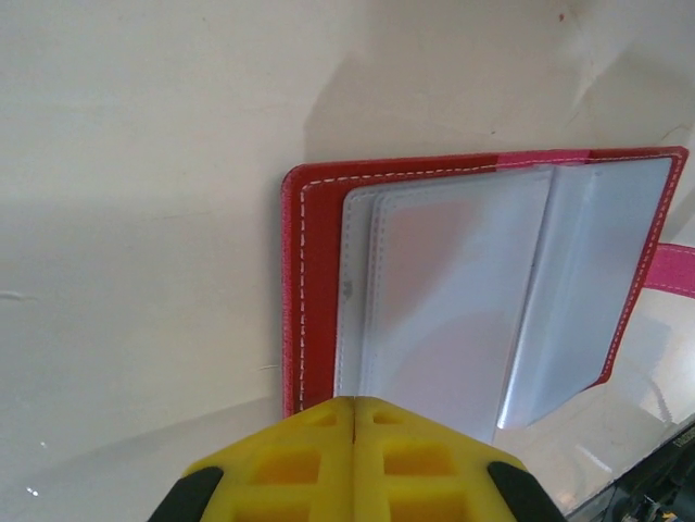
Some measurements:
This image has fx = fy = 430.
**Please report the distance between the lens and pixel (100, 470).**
8.4cm

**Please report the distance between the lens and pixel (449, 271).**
10.6cm

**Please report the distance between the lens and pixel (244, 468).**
6.4cm

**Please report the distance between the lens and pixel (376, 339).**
10.1cm

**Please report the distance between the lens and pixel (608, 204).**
13.1cm

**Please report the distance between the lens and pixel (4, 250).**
6.3cm

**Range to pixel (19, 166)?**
6.0cm

